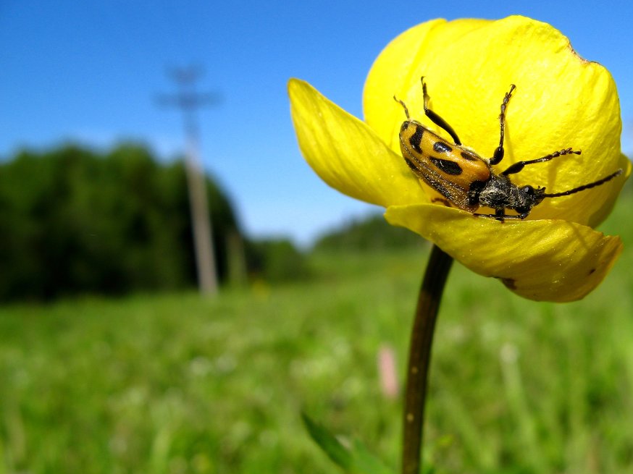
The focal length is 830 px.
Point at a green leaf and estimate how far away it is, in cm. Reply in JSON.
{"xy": [355, 468], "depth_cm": 7.7}
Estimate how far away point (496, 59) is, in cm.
6.9
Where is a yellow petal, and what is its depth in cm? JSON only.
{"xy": [533, 106], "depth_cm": 6.9}
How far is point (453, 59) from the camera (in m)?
0.071
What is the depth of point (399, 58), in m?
0.076
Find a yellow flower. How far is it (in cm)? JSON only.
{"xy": [474, 111], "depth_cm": 7.1}
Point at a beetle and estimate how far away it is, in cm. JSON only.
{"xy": [474, 168], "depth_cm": 7.5}
